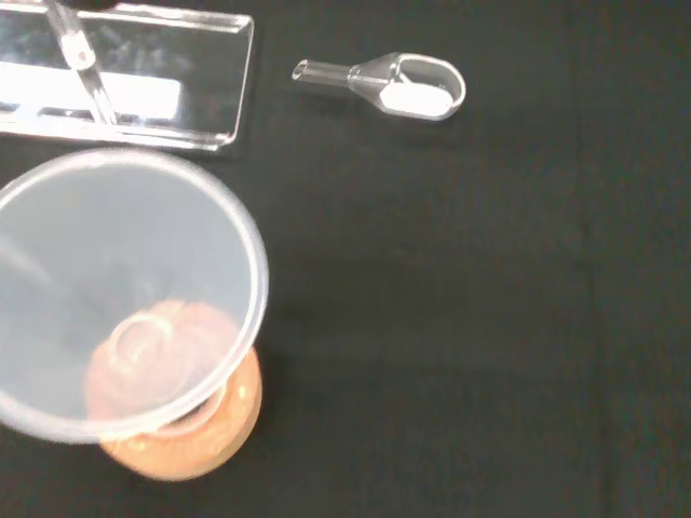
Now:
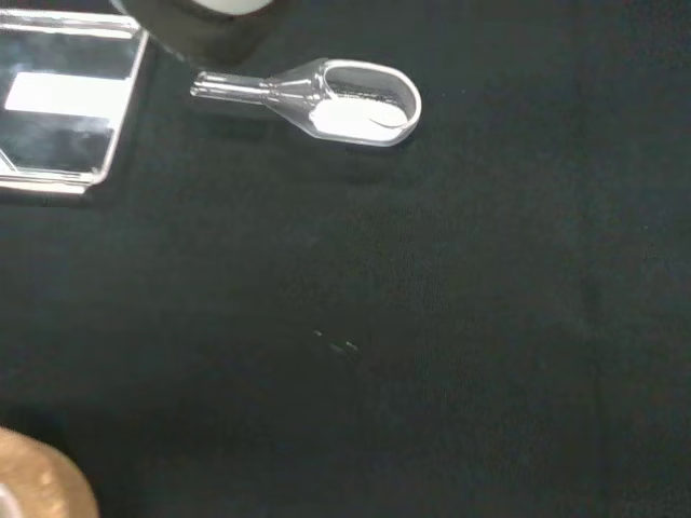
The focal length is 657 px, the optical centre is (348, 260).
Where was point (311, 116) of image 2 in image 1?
[381, 95]
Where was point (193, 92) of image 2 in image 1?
[294, 76]
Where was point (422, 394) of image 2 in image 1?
[471, 290]
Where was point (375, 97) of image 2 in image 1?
[431, 83]
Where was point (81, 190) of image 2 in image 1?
[215, 148]
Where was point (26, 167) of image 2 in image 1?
[173, 130]
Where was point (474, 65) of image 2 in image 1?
[499, 63]
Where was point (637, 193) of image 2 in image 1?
[616, 158]
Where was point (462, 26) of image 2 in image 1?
[489, 33]
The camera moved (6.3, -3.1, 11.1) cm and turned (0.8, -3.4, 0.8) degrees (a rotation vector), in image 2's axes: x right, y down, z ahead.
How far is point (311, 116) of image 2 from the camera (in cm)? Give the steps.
In image 1: (381, 95)
Lens distortion: small
Corrected for the turn = (381, 95) rotated by (-0.8, 3.4, -0.8) degrees = (418, 103)
Disparity in x = 418 − 311 = 107 px
Pixels from centre = 418 − 348 = 70 px
Depth = (focal length × move right − pixels from centre × move ahead) / disparity = (657 × 6.3 − 70 × 11.1) / 107 = (4139.1 − 777) / 107 = 3362.1 / 107 = 31.4 cm
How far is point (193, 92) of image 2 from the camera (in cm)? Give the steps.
In image 1: (294, 76)
Lens distortion: small
Corrected for the turn = (294, 76) rotated by (-0.8, 3.4, -0.8) degrees = (331, 87)
Disparity in x = 331 − 193 = 138 px
Pixels from centre = 331 − 348 = -17 px
Depth = (focal length × move right − pixels from centre × move ahead) / disparity = (657 × 6.3 − (-17) × 11.1) / 138 = (4139.1 − (-188.7)) / 138 = 4327.8 / 138 = 31.4 cm
